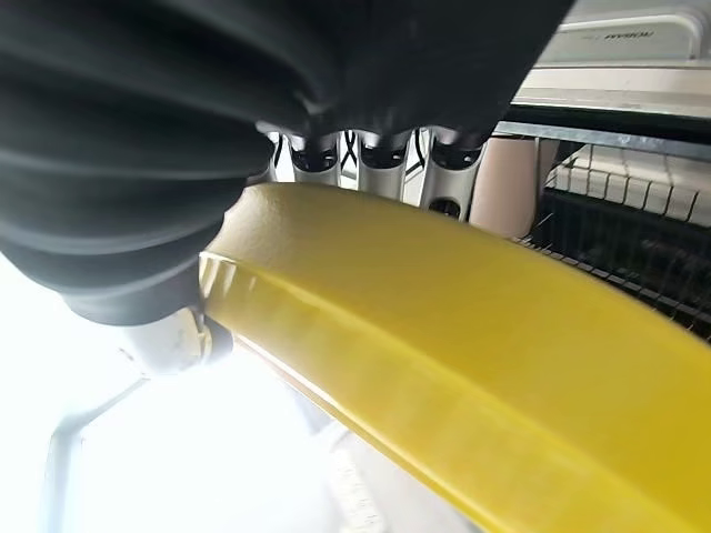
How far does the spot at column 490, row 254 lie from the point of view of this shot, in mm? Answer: Around 77 mm
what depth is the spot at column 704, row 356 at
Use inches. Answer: Around 2.5 in
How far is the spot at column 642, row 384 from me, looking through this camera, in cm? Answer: Around 6.1 cm
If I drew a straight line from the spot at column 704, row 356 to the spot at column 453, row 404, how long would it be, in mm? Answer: Around 47 mm
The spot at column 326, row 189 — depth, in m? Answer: Around 0.095 m
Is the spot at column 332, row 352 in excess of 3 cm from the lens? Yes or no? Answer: Yes
